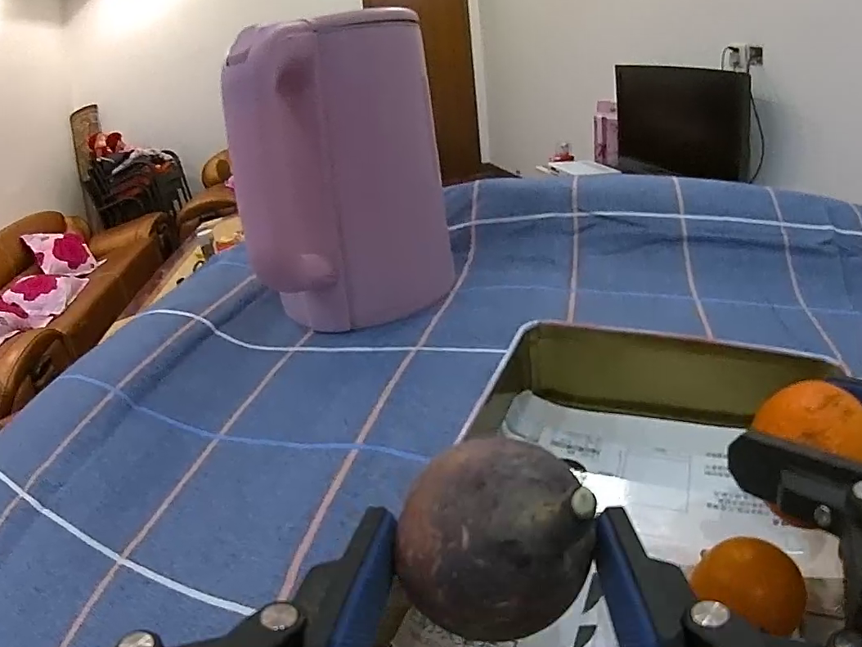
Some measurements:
> After rotating this photo by 180 degrees, is the dark brownish-purple round fruit @ (485,570) to the right or left of the tall lilac kettle?
left
> Would it be accurate to say the tall lilac kettle is farther from the camera than the dark brownish-purple round fruit @ (485,570)?
yes
> If the metal tray @ (673,345) were pushed a little toward the right edge of the frame, would it get farther from the centre?
yes
> If I tell someone standing where the camera is to look left of the tall lilac kettle to find the dark brownish-purple round fruit @ (485,570), is that correct advice?
no
> Suppose the metal tray @ (673,345) gets nudged to the left in the picture; would it end up more centred?
yes
> Is the claim 'the tall lilac kettle is nearer the camera than the dark brownish-purple round fruit @ (485,570)' true?
no
